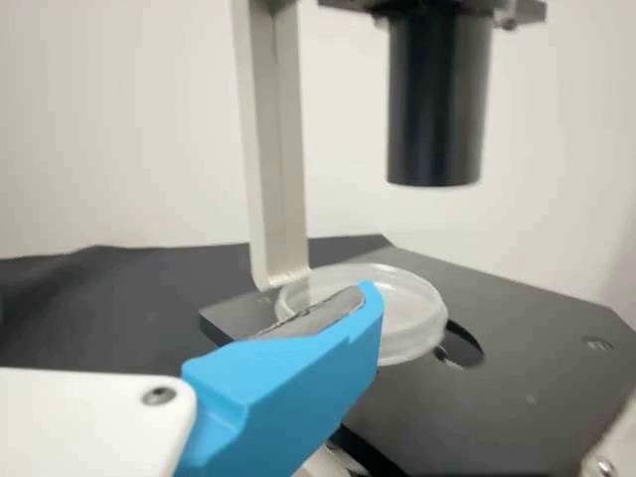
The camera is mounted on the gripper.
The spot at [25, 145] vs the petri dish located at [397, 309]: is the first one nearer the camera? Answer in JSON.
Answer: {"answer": false}
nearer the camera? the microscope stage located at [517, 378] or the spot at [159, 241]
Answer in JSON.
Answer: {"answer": "microscope stage located at [517, 378]"}
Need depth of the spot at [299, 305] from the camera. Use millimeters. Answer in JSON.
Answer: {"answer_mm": 256}
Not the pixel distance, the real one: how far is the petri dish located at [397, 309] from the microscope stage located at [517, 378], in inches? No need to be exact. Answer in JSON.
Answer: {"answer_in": 3}
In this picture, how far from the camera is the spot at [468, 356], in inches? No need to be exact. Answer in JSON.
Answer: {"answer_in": 8}
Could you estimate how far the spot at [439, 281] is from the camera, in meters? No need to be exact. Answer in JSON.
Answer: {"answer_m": 0.29}
